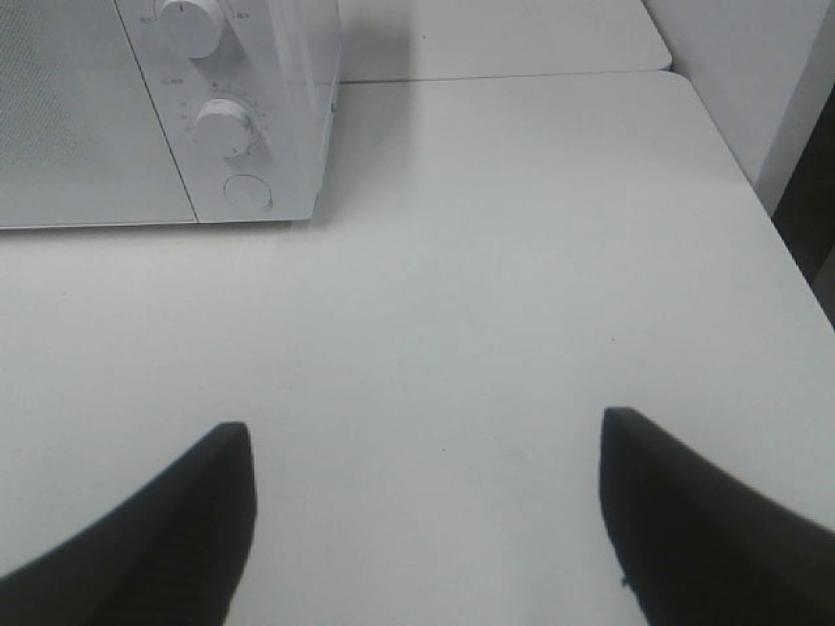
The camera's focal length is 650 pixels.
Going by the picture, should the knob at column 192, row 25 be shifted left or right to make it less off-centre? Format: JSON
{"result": "right"}
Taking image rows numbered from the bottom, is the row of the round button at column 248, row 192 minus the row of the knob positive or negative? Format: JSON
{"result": "negative"}
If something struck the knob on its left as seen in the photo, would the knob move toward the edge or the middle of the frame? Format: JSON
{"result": "the middle"}
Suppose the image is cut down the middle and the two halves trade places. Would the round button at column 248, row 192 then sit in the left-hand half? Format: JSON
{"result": "no"}
